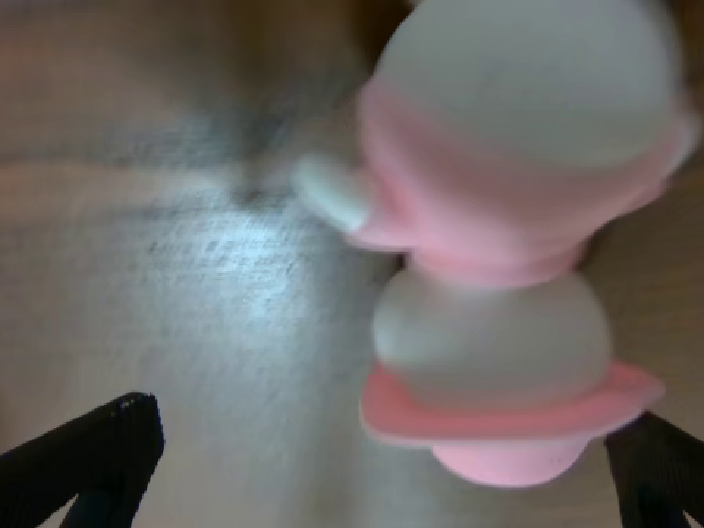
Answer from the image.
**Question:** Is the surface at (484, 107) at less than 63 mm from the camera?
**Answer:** No.

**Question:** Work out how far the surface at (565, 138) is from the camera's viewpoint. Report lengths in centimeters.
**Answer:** About 7.9 cm from the camera.

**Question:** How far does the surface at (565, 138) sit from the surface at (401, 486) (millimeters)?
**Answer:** 161 mm or so.

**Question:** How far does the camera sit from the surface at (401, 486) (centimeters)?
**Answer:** I'd say 19.3 cm.

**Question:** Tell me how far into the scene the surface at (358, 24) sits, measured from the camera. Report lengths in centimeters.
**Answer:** The surface at (358, 24) sits about 10.0 cm away.

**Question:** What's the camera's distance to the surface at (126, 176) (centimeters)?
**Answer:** Somewhere near 12.1 cm.

